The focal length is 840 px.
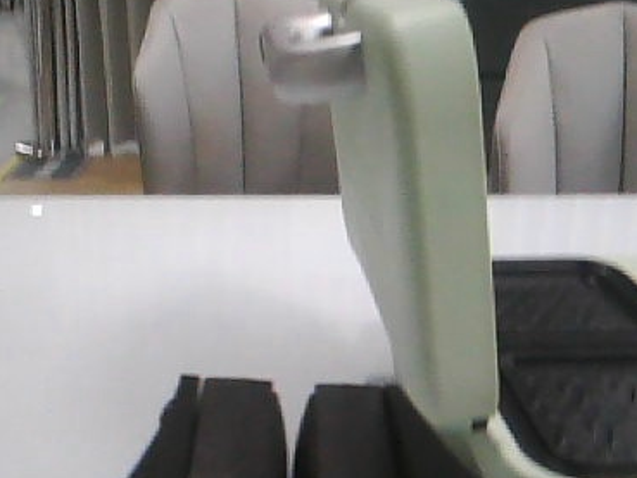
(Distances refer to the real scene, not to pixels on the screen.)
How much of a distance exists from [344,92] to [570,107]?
109.7cm

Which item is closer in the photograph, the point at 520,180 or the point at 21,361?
the point at 21,361

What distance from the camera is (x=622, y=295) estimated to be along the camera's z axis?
0.537 metres

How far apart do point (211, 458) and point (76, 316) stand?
1.827ft

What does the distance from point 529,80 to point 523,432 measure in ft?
3.337

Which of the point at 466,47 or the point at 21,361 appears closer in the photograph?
the point at 466,47

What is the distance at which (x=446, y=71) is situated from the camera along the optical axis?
29.4 cm

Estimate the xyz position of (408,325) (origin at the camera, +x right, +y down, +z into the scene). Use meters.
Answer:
(0.036, 0.034, 0.338)

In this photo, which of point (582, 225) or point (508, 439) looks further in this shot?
point (582, 225)

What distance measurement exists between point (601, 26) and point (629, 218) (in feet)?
2.045

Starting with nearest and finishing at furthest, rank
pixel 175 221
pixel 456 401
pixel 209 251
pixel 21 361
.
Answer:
1. pixel 456 401
2. pixel 21 361
3. pixel 209 251
4. pixel 175 221

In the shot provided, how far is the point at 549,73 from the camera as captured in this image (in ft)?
4.427

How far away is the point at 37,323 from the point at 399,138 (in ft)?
1.315

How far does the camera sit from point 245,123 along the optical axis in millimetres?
1730

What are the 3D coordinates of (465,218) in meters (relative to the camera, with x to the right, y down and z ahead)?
(0.053, -0.007, 0.307)

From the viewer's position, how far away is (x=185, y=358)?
569 mm

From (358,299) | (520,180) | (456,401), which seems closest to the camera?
(456,401)

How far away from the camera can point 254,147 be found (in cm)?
174.1

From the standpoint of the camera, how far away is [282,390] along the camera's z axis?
531mm

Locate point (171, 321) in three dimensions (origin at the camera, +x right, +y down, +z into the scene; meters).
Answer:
(-0.108, 0.061, 0.622)

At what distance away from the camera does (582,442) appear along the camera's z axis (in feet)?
1.272

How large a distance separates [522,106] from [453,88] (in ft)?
3.466

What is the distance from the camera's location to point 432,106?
0.294m
